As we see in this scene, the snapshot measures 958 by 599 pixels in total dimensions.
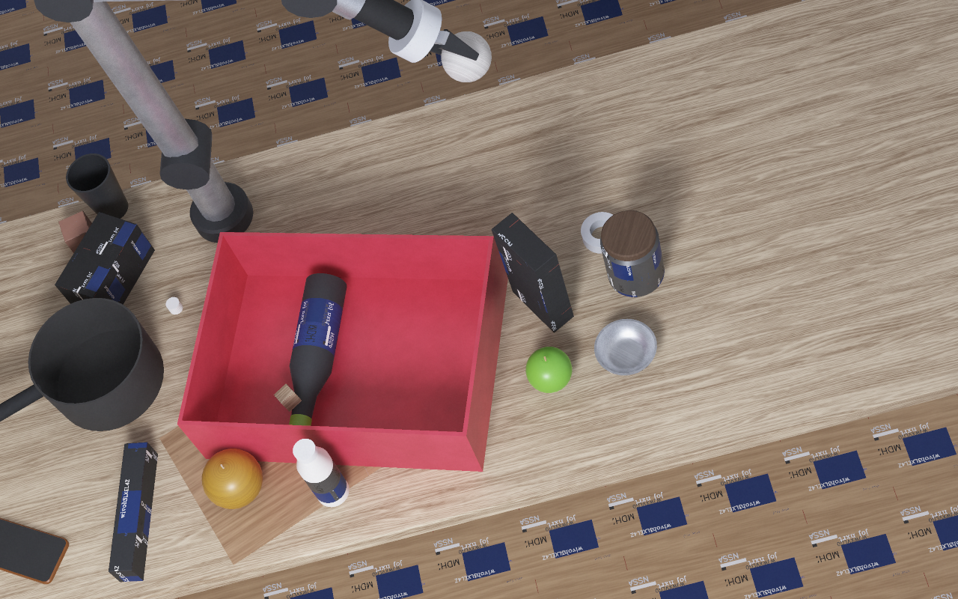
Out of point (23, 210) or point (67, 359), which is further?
point (23, 210)

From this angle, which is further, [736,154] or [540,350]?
[736,154]

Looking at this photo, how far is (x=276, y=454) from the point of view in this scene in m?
2.29

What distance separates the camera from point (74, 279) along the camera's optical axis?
7.985 feet

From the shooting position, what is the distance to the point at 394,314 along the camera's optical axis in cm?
239.5

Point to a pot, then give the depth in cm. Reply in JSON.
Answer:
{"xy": [92, 366], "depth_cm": 244.6}

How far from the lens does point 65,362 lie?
8.065 ft

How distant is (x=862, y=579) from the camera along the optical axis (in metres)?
2.98

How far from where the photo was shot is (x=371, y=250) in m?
2.36

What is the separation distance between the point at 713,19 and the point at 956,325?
1.54 m

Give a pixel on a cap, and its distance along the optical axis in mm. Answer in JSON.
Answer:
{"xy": [174, 305], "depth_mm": 2455}

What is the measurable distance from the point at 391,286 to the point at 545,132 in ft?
1.10

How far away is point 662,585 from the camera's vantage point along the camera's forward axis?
9.966 ft

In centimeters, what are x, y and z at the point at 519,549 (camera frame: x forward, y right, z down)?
(312.0, 7.7, 47.0)

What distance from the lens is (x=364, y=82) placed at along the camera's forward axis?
371.3 centimetres

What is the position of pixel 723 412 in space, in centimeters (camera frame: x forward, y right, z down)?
(223.3, 32.8, 15.1)

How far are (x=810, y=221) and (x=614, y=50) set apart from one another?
1364mm

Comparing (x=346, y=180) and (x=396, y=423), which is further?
(x=346, y=180)

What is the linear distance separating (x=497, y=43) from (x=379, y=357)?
58.79 inches
